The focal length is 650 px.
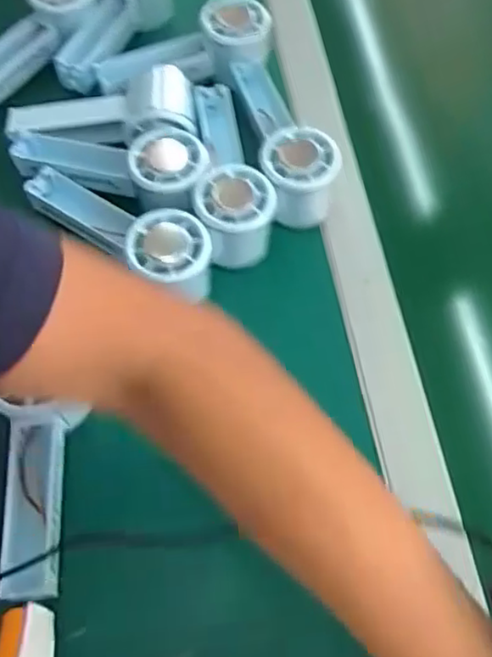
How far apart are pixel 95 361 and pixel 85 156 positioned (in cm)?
27.6

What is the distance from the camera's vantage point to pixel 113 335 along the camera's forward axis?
0.891 feet

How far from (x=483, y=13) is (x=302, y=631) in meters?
1.26

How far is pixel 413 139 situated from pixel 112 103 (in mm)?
1201

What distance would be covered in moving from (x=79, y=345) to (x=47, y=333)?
0.01 m

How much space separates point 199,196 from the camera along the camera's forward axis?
45.6 cm

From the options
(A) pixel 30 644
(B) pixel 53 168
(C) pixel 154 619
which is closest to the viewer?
(A) pixel 30 644

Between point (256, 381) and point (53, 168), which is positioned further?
point (53, 168)

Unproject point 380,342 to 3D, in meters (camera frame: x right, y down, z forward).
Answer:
(0.100, 0.010, 0.485)

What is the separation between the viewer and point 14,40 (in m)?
0.54

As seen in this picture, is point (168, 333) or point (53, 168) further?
point (53, 168)

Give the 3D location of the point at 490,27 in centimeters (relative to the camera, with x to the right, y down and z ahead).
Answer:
(49.7, -61.1, 127.3)

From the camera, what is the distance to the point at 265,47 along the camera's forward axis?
53.3cm

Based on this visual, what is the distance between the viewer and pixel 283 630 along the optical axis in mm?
417

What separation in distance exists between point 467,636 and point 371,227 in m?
0.27

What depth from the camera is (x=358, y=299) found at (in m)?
0.48

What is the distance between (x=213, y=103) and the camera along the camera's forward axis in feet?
1.76

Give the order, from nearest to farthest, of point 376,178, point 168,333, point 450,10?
point 168,333
point 450,10
point 376,178

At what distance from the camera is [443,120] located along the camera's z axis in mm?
1474

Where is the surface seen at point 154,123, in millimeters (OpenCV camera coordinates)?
(-70, -157, 489)

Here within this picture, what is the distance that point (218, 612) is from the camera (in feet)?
1.38

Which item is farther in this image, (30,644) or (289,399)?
(30,644)

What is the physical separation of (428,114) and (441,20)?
0.23 metres
